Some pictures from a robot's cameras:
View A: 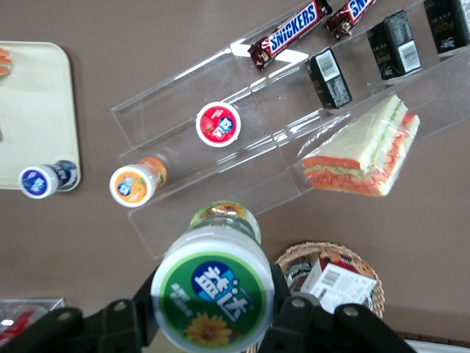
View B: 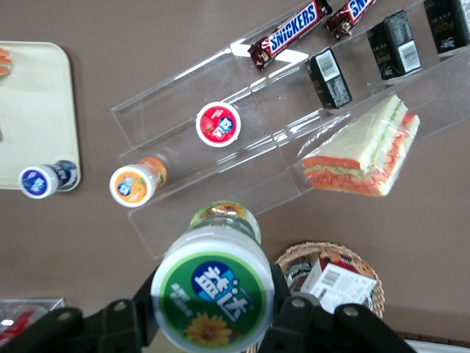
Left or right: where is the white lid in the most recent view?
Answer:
left
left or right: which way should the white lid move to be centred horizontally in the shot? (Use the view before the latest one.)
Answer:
right
